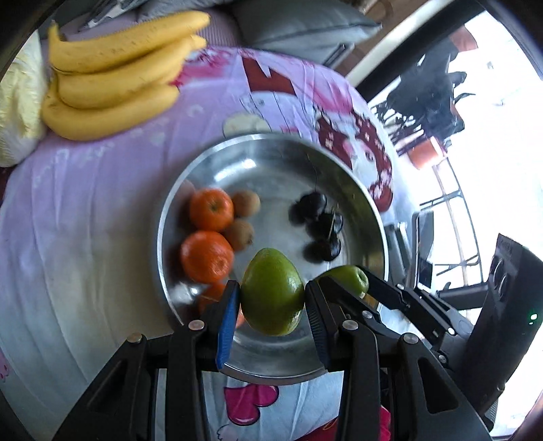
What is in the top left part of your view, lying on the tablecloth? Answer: A bunch of bananas
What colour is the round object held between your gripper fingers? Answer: It is green.
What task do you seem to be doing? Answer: Moving fruit into or out of a bowl
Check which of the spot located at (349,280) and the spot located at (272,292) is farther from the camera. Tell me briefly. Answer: The spot located at (349,280).
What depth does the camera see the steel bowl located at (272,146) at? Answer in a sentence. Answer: It's 19.9 cm away.
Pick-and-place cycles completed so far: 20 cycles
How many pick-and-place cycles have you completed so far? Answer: 20 cycles
